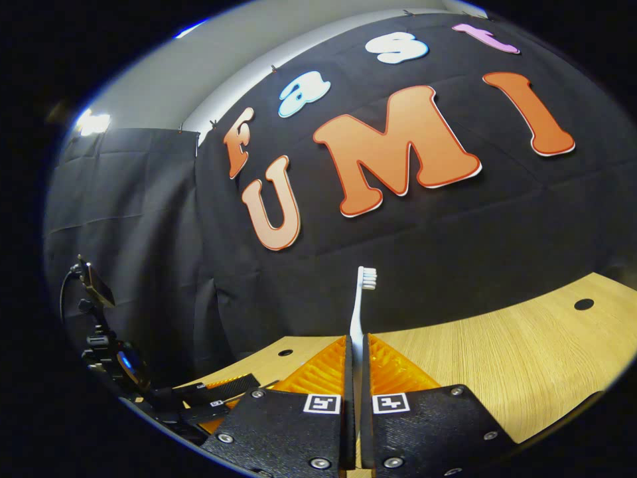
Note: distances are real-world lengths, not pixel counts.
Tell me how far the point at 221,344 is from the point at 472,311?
102.2 cm

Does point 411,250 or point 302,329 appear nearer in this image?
point 411,250

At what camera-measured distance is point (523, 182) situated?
10.77 inches

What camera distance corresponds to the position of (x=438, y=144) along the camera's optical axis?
1.227ft

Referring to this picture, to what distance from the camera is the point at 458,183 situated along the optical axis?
1.215ft

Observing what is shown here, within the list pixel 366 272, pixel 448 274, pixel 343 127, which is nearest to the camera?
pixel 366 272

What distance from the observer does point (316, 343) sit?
604 millimetres

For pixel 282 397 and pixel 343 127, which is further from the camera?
pixel 343 127

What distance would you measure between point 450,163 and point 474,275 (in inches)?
11.60

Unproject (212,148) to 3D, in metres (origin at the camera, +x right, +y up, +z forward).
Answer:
(-0.618, 0.564, 0.976)

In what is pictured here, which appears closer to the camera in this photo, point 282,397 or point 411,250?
point 282,397

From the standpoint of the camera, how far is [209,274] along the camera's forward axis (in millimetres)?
929

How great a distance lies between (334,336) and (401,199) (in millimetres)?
524

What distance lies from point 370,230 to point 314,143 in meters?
0.35

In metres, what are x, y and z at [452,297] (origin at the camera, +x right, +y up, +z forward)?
(0.318, -0.162, 0.416)

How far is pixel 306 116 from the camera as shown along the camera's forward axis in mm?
593

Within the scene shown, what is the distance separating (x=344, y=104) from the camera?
504 mm

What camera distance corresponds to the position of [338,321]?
0.62 meters

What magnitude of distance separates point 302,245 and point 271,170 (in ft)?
1.06

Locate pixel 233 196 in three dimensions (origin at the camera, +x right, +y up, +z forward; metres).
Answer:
(-0.382, 0.212, 0.868)

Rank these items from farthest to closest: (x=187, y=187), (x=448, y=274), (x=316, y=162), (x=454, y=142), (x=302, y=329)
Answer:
(x=187, y=187), (x=302, y=329), (x=316, y=162), (x=448, y=274), (x=454, y=142)

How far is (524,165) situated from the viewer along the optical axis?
261mm

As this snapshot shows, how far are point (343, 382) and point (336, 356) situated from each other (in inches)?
1.13
